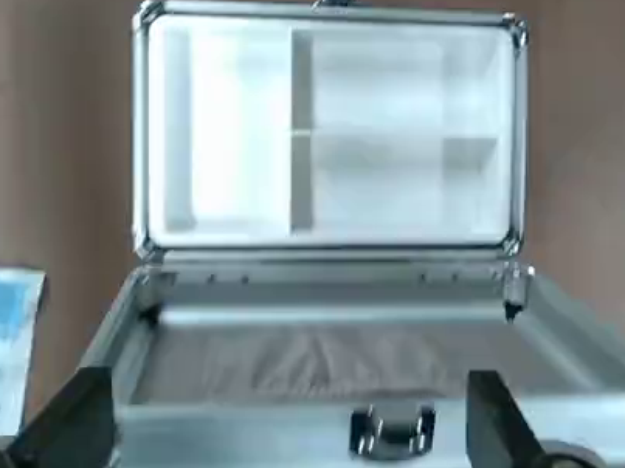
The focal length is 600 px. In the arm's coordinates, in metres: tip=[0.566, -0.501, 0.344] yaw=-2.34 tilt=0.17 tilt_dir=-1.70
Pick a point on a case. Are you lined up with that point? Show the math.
Case: pixel (303, 318)
Going straight down, the gripper lands at: (269, 256)
Error right in the picture: about 0.021 m
Error up in the picture: about -0.039 m
Picture right, in the arm's axes = (cos(yaw), sin(yaw)) = (cos(-2.34), sin(-2.34)) = (-0.696, -0.718)
Picture up, in the arm's axes = (-sin(yaw), cos(yaw)) = (0.718, -0.696)
Move = error right * picture right + error up * picture up = 0.021 * (-0.696, -0.718) + (-0.039) * (0.718, -0.696) = (-0.043, 0.012) m
Goal = tip + move = (0.566, -0.501) + (-0.043, 0.012) = (0.523, -0.489) m
Length of the move = sqrt((-0.043)^2 + 0.012^2) = 0.045 m
Lined up (within 0.02 m)? 0.045 >= 0.02, so no
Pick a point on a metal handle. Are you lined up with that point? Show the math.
Metal handle: pixel (382, 439)
Going straight down, the gripper lands at: (269, 256)
Error right in the picture: about 0.039 m
Error up in the picture: about -0.049 m
Picture right, in the arm's axes = (cos(yaw), sin(yaw)) = (cos(-2.34), sin(-2.34)) = (-0.696, -0.718)
Picture up, in the arm's axes = (-sin(yaw), cos(yaw)) = (0.718, -0.696)
Move = error right * picture right + error up * picture up = 0.039 * (-0.696, -0.718) + (-0.049) * (0.718, -0.696) = (-0.062, 0.006) m
Goal = tip + move = (0.566, -0.501) + (-0.062, 0.006) = (0.504, -0.495) m
Length of the move = sqrt((-0.062)^2 + 0.006^2) = 0.062 m
Lined up (within 0.02 m)? 0.062 >= 0.02, so no
